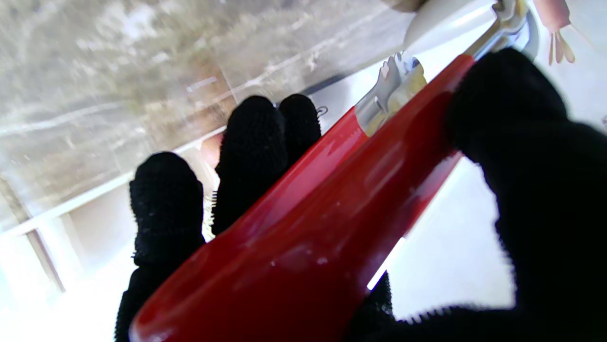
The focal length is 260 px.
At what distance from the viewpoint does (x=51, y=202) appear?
0.397m

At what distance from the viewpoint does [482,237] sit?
0.553 meters

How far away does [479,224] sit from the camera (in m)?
0.558

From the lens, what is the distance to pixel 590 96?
0.560 m

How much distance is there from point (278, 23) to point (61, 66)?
0.124m

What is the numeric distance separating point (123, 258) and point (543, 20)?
106.1cm

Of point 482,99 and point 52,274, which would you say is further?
point 52,274

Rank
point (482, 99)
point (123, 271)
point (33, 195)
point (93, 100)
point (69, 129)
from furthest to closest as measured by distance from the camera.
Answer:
point (123, 271) > point (33, 195) > point (69, 129) > point (93, 100) > point (482, 99)

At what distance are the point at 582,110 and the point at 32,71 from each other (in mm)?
880

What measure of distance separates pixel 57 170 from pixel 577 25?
0.994 metres

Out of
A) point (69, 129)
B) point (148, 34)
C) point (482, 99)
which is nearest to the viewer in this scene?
point (482, 99)

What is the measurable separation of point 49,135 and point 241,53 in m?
0.146

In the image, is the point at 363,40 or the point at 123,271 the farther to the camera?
the point at 123,271

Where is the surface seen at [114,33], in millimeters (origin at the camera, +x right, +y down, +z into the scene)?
(-79, -60, 112)

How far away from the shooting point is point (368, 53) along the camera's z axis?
0.412m

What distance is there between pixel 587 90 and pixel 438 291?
0.555m

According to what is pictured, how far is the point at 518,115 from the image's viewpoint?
61 millimetres

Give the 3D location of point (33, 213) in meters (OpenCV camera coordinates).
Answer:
(-0.423, 0.070, 0.411)

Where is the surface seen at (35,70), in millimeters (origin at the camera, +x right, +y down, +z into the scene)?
(-114, -44, 111)

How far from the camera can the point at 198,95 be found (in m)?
0.242

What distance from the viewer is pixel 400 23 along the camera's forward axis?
0.320 metres

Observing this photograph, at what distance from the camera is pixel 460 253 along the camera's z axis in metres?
0.553

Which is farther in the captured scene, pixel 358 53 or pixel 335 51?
pixel 358 53
